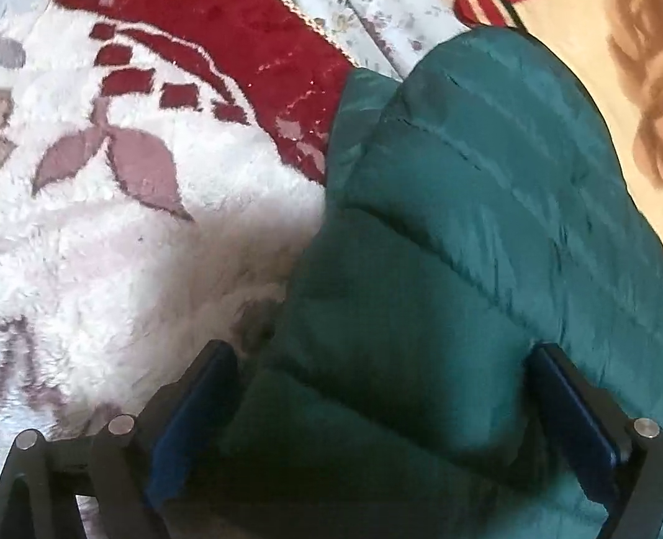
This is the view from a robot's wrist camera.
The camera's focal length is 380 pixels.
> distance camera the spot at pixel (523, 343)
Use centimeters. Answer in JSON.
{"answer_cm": 10.6}
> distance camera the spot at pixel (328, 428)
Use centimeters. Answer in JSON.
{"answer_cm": 8.9}
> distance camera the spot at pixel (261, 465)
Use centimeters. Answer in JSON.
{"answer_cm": 8.6}
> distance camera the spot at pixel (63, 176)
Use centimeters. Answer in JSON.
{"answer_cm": 12.8}
